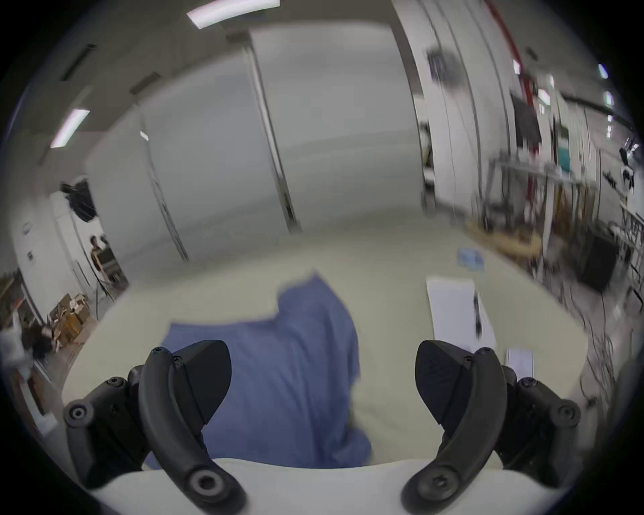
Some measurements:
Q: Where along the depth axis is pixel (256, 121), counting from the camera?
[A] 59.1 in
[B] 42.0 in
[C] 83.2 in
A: [B] 42.0 in
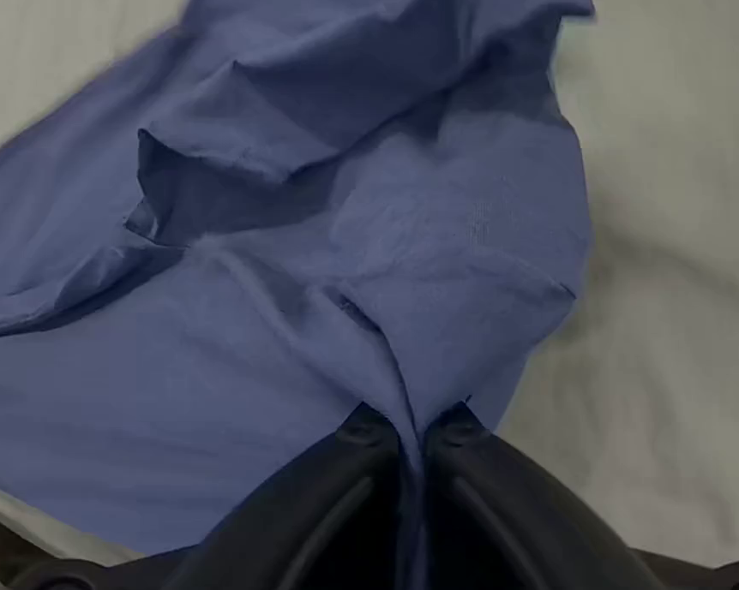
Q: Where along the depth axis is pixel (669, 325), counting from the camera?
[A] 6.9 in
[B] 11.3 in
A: [A] 6.9 in
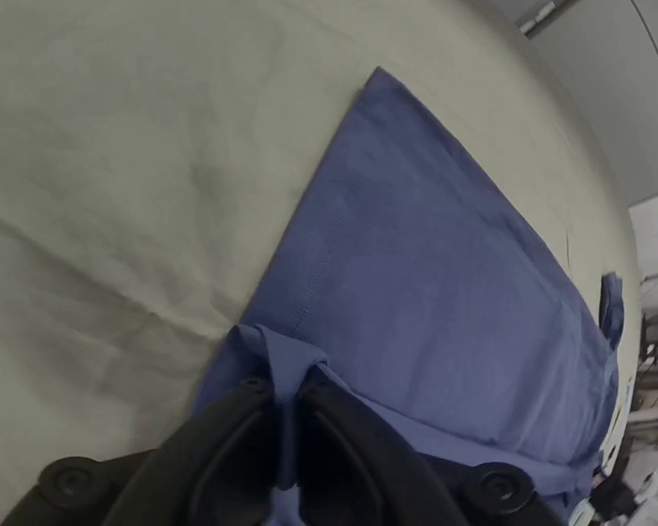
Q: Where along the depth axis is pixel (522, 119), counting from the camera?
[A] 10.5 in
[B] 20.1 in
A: [A] 10.5 in
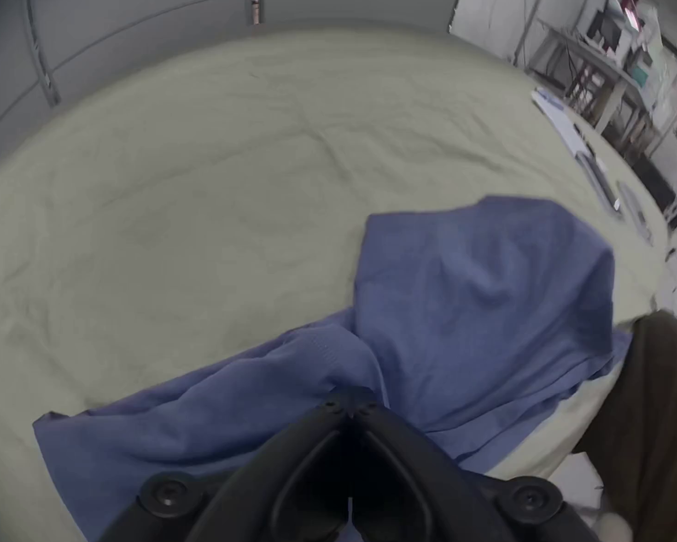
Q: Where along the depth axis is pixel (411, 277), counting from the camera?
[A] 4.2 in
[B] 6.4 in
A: [B] 6.4 in
